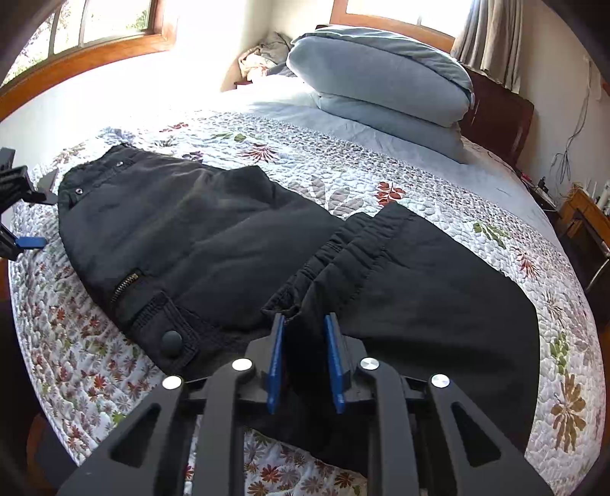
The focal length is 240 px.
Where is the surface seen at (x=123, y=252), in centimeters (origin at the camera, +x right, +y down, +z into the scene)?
(-16.7, -0.8, 16.9)

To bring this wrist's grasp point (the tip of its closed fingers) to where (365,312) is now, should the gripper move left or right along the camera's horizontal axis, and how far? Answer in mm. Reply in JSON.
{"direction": "right", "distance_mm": 37}

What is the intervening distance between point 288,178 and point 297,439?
0.382 metres

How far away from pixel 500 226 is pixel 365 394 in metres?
0.546

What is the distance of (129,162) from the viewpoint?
0.266 m

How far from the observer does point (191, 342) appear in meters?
0.132

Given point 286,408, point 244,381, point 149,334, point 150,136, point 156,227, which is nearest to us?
point 244,381

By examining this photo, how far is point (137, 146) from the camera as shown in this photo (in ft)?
1.341

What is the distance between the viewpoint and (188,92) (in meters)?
1.185

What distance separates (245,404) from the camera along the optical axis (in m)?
0.061

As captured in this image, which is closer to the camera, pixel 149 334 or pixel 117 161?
pixel 149 334

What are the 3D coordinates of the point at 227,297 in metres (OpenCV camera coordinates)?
(-0.054, 0.026, 0.155)

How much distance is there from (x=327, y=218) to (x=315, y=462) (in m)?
0.216

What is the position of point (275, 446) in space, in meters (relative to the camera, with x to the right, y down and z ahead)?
(-0.020, 0.127, 0.122)

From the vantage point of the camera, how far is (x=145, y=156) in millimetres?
280

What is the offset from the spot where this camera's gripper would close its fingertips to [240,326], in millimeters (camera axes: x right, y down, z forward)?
(-43, 7, 15)

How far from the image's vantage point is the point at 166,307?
0.477ft

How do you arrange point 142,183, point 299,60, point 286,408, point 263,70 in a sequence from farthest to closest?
1. point 263,70
2. point 299,60
3. point 142,183
4. point 286,408

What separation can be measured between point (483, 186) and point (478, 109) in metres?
1.153

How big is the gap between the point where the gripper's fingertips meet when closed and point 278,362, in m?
0.050

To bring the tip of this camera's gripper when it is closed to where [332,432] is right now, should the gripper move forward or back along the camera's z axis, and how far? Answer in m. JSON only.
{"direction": "back", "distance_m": 0.026}

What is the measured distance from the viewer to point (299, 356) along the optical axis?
11.8 cm

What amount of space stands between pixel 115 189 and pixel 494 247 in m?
0.604

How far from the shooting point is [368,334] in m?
0.135

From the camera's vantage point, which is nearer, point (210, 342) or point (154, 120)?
point (210, 342)

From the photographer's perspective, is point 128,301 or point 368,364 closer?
point 368,364

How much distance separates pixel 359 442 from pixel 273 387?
77 millimetres
